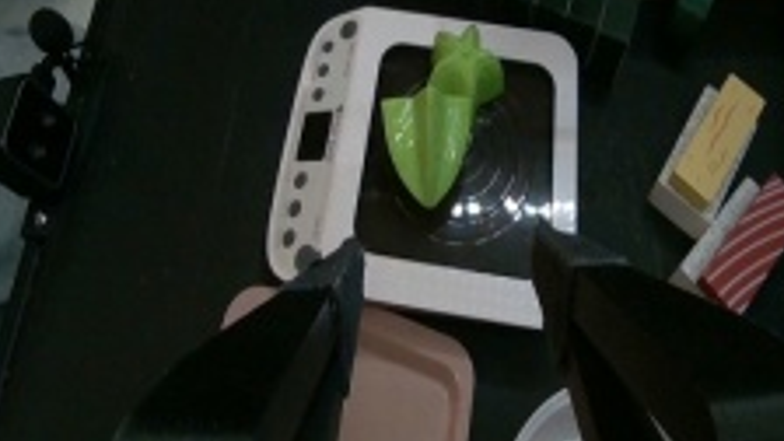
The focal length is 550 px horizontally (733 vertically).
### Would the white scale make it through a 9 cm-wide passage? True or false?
false

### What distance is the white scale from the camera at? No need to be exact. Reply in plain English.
About 32 cm.

